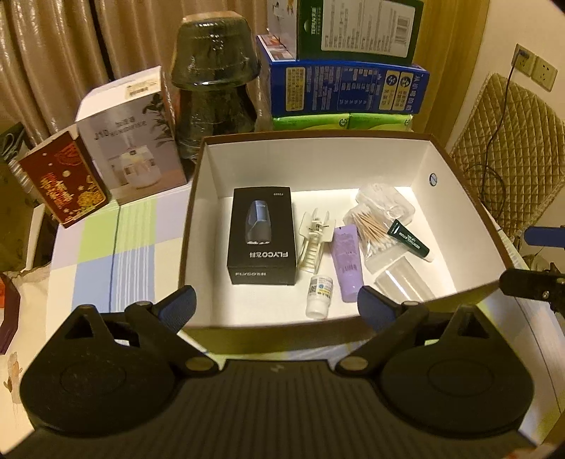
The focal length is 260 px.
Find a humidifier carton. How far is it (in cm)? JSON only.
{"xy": [134, 141], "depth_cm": 33.4}
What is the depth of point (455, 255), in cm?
31.2
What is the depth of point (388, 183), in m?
0.417
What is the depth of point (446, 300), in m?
0.194
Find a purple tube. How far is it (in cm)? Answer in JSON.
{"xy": [347, 263], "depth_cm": 31.8}
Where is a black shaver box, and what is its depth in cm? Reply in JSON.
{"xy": [261, 236], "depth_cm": 31.5}
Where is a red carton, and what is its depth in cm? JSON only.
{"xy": [63, 183], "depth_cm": 31.5}
